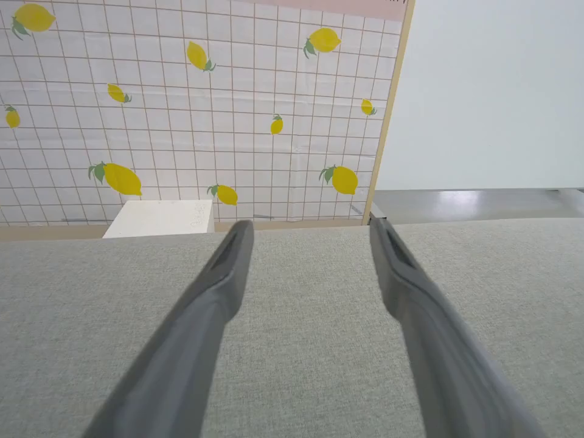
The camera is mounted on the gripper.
Q: The white panel seen at x=521, y=91 closer than 70 inches to the lens?
A) No B) Yes
A: B
Q: How far off is the wall seen at x=156, y=109 from whoever took this picture?
A) 5.8 inches B) 12.6 inches C) 27.5 inches D) 60.1 inches
A: C
Q: Please determine whether the point at x=48, y=166 is closer to the camera than the point at x=509, y=293.
A) Yes B) No
A: B
Q: What depth does the camera see the point at x=89, y=33 at?
A) 23.6 inches B) 13.4 inches C) 4.4 inches D) 7.7 inches
A: A
Q: Which is the far one, the point at x=136, y=73 or the point at x=457, y=356?
A) the point at x=136, y=73 B) the point at x=457, y=356
A: A
Q: How far from the camera would you say the point at x=0, y=268 is?
A) 21.5 inches B) 10.7 inches
A: B
Q: What distance separates the point at x=392, y=16 from the camera?
A) 26.3 inches B) 48.7 inches C) 90.2 inches D) 14.2 inches
A: A
Q: The white panel seen at x=521, y=91 and the point at x=48, y=166: distance?
A) 262.9 inches B) 158.9 inches C) 96.0 inches D) 58.0 inches
A: D
